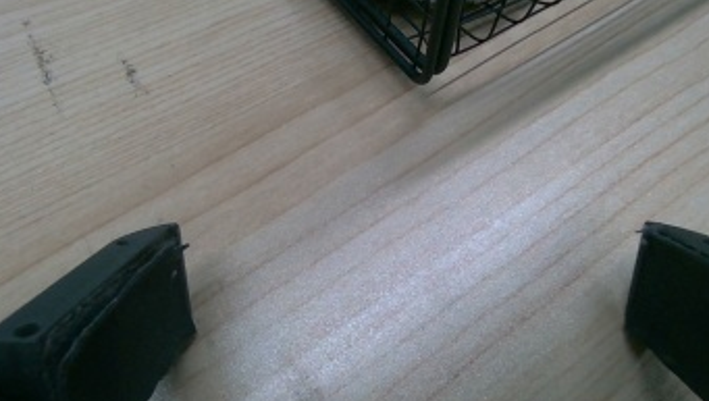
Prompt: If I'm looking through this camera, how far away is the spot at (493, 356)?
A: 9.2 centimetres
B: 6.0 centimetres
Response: A: 9.2 centimetres

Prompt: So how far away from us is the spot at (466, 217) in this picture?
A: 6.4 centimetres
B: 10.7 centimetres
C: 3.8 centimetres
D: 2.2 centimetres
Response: B: 10.7 centimetres

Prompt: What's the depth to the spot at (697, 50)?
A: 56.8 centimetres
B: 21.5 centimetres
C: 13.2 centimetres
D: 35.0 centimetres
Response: C: 13.2 centimetres

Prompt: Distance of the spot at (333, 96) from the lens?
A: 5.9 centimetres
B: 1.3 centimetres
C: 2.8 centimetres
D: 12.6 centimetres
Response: D: 12.6 centimetres

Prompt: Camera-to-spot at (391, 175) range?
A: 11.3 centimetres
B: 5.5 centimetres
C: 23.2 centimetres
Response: A: 11.3 centimetres

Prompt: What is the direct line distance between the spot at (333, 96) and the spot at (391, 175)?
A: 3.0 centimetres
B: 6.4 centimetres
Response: A: 3.0 centimetres

